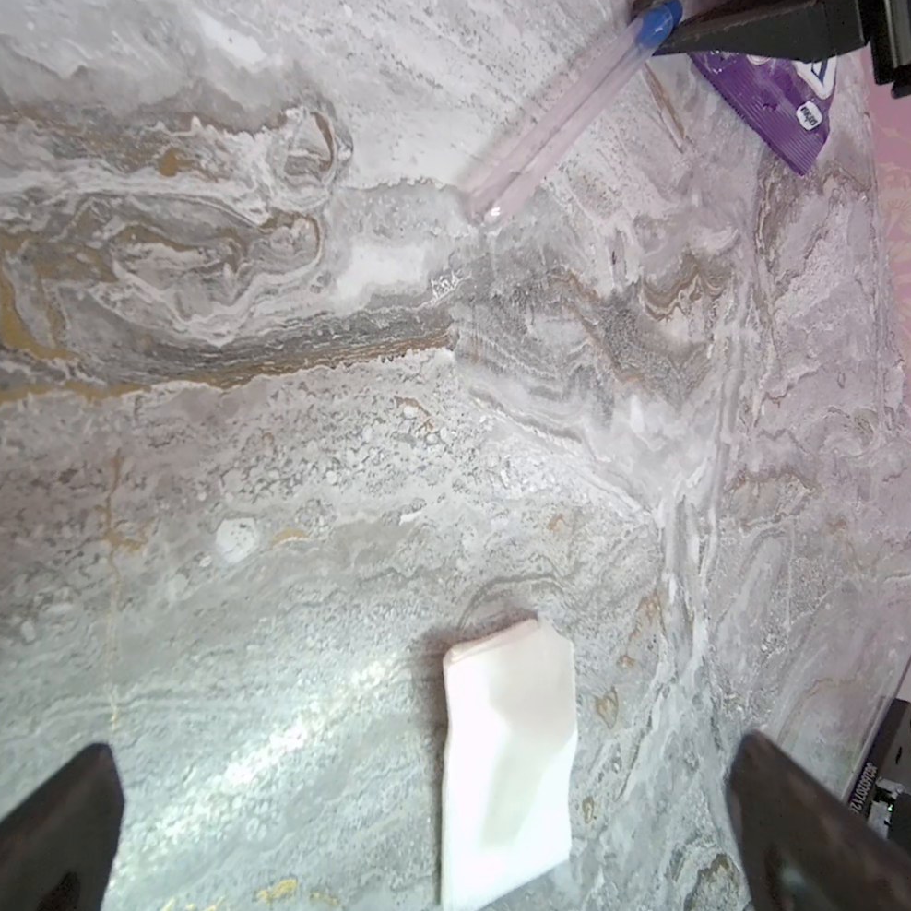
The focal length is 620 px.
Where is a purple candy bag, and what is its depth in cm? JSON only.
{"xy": [782, 93], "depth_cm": 33.6}
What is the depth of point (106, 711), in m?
0.13
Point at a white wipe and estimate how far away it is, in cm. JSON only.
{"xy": [512, 673], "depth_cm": 19.7}
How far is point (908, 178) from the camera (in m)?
0.54
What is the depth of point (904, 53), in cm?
21.3
